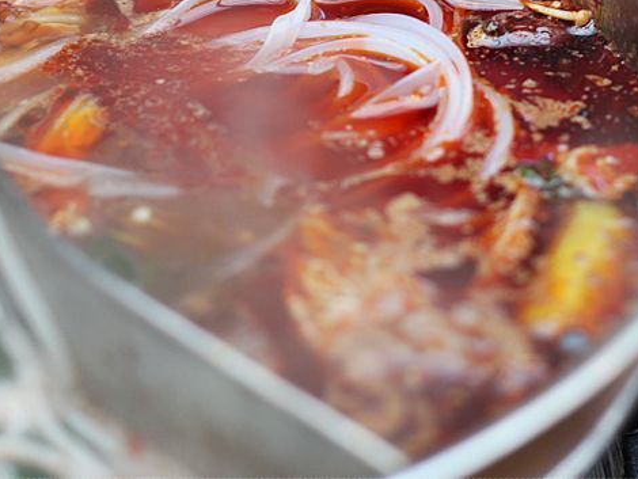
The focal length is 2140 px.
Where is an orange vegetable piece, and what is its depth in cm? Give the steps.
Location: (580, 272)
Edge pixels: (546, 335), (615, 208)
Span in pixels = sqrt((615 - 546)^2 + (335 - 208)^2) = 145 px
True span: about 3.1 cm
Depth = focal length * true span / span in pixels = 2140 * 3.1 / 145 = 45.8 cm
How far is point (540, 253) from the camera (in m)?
0.471
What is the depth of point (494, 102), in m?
0.522
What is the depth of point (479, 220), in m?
0.482
